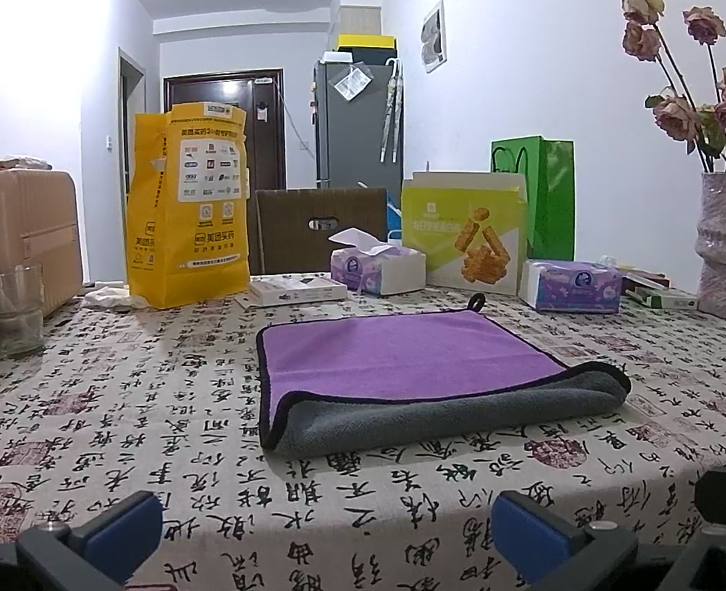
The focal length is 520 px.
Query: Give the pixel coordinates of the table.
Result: (122, 461)
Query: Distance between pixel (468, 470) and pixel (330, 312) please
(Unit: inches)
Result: 16.4
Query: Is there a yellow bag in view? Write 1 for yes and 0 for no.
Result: 1
